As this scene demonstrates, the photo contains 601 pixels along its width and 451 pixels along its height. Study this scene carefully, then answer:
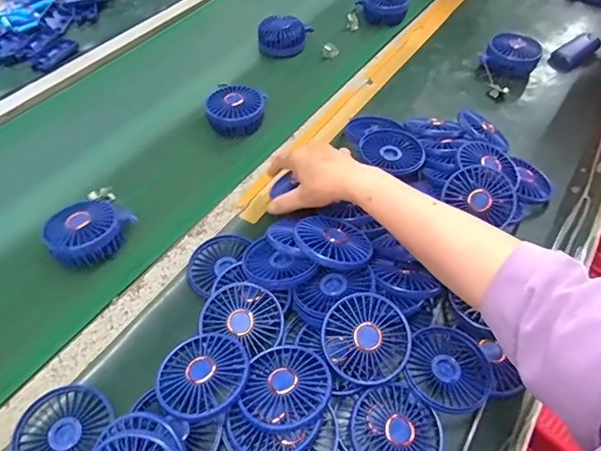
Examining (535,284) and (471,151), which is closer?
(535,284)

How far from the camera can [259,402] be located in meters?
0.445

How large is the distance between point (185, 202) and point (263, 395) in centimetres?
57.2

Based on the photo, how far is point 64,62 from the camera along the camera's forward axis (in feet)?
2.816

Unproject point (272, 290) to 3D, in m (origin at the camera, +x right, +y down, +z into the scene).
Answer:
(-0.030, 0.069, 0.517)

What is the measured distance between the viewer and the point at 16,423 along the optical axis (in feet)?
1.494

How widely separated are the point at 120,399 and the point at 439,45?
0.771m

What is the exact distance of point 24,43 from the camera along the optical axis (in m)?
0.856

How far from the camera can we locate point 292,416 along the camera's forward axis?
0.428 m

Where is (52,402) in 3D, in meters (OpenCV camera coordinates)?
(-0.240, 0.171, 0.466)

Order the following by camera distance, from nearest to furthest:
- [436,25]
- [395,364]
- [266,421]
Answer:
[266,421] → [395,364] → [436,25]

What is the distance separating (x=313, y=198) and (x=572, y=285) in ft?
0.852

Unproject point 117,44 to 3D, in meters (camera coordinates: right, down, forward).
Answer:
(-0.355, -0.351, 0.933)

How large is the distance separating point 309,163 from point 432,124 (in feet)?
0.789

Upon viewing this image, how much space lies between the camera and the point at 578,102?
2.525ft

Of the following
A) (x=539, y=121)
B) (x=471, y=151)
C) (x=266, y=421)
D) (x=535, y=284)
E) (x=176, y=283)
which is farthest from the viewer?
(x=539, y=121)

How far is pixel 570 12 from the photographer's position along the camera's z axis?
951mm

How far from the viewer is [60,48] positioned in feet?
2.801

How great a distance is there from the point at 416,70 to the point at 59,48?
62.8cm

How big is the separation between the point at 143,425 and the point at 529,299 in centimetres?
34.0

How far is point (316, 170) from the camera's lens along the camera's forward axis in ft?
1.705

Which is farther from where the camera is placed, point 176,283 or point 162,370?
point 176,283

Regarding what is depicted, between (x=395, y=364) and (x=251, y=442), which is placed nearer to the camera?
(x=251, y=442)
